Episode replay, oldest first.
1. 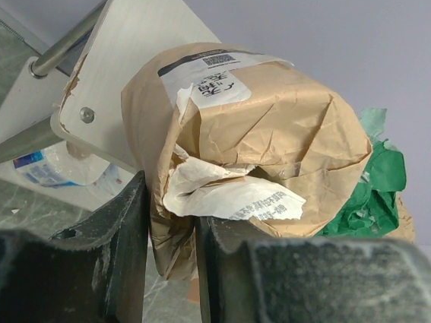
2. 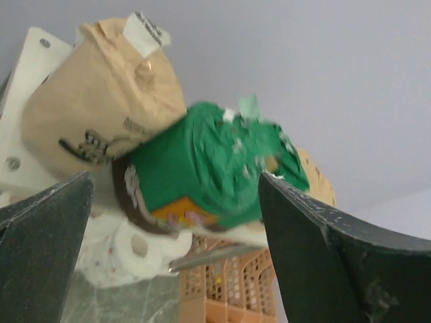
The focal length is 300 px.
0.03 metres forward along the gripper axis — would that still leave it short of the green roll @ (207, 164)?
Yes
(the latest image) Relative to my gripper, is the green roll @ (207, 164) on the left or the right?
Right, judging by the image.
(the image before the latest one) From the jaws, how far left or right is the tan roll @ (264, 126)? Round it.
I'd say 0.03 metres right.
